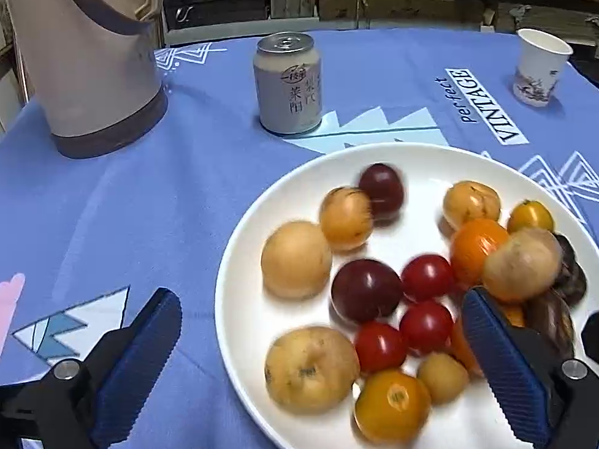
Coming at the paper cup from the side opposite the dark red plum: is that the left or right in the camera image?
right
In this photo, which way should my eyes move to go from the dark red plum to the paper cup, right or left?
right
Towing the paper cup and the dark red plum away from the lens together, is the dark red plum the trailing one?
yes
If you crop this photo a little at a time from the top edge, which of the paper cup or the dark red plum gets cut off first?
the paper cup
